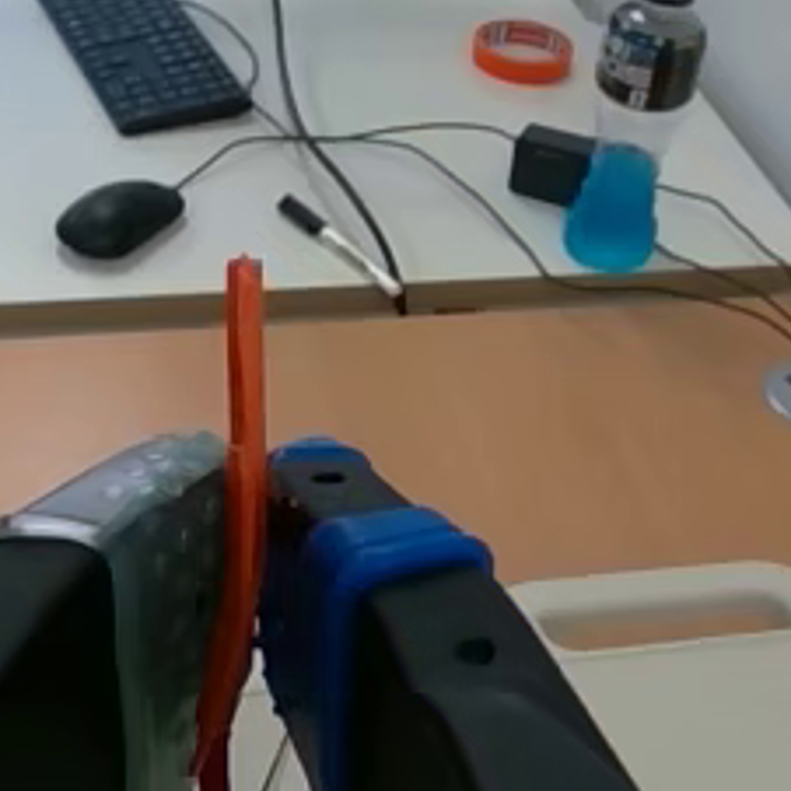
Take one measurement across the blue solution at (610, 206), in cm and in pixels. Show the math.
Physical span ≈ 9.0 cm
Endpoints: (610, 145), (610, 271)
Span in the image = 271 - 145 = 126 px
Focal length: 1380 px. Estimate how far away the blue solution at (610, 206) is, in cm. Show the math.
Depth = focal length · physical span / span in the image = 1380 · 9.0 / 126 = 98.6 cm
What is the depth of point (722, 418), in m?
0.905
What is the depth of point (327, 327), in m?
0.940
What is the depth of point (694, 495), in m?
0.847
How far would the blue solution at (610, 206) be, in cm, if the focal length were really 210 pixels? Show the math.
Depth = focal length · physical span / span in the image = 210 · 9.0 / 126 = 15.0 cm
